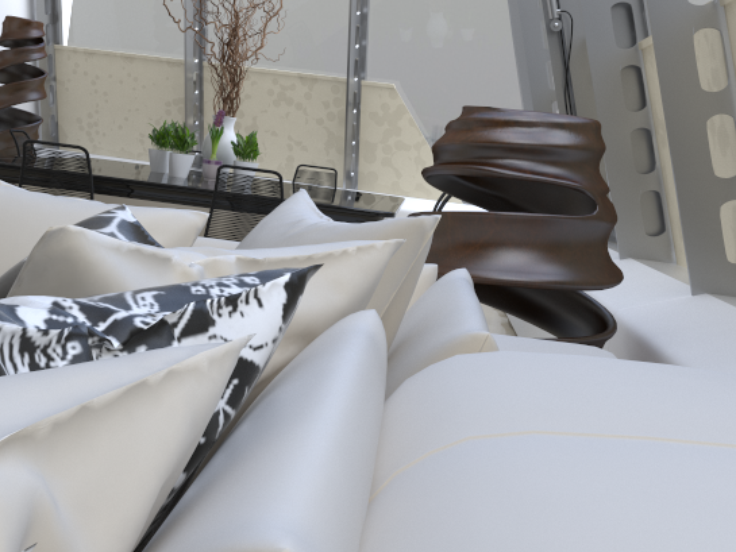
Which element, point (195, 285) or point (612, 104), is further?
point (612, 104)

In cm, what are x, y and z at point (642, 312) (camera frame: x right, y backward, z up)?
(90, -390, -12)

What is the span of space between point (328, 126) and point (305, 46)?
0.75 meters

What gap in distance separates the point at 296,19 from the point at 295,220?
905 centimetres

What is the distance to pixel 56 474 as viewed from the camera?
2.14ft

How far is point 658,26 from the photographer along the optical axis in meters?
3.94

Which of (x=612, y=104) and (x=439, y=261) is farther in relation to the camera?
(x=612, y=104)

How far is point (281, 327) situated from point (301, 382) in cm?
12

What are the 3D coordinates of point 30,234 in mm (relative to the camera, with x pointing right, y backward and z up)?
(-573, -2087, 73)

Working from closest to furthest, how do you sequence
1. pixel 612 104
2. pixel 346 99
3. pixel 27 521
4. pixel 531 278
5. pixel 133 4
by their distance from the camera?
pixel 27 521
pixel 531 278
pixel 612 104
pixel 346 99
pixel 133 4

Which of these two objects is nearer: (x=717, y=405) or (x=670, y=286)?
(x=717, y=405)

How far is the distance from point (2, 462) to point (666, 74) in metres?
3.63

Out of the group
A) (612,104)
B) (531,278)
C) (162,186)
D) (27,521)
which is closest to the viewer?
(27,521)

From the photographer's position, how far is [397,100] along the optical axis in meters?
10.6

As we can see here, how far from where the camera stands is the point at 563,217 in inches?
124

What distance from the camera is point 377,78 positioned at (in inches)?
421

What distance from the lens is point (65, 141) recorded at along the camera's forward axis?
38.9ft

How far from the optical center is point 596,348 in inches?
107

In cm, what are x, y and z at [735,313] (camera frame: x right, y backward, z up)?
(109, -352, -11)

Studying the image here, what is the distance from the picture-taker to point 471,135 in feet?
10.6

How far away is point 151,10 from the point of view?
11171mm

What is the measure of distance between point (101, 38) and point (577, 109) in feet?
19.7

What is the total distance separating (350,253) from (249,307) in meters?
0.41
